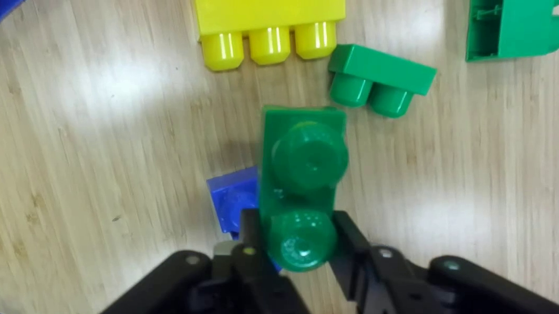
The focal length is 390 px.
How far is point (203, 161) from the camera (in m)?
0.29
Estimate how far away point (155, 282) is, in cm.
10.7
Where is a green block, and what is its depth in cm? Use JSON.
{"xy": [380, 78], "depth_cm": 26.0}
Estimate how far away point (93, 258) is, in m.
0.29
